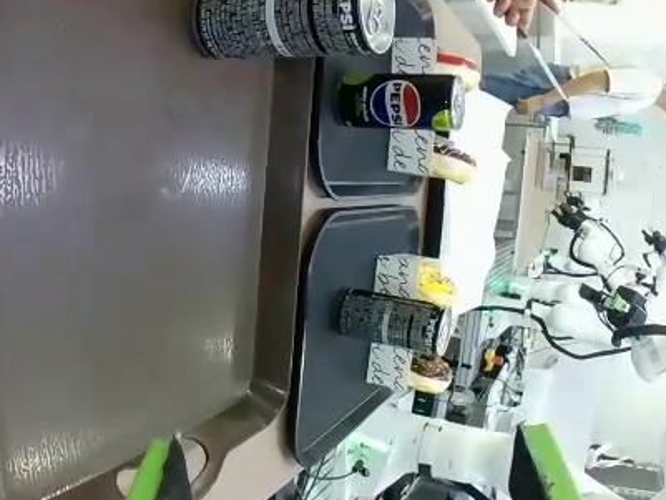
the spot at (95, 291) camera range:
31.3 centimetres
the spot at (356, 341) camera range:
68.9 centimetres
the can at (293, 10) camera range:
31.1 centimetres
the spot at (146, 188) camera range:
34.1 centimetres
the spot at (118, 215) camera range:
32.3 centimetres
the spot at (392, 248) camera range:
75.3 centimetres
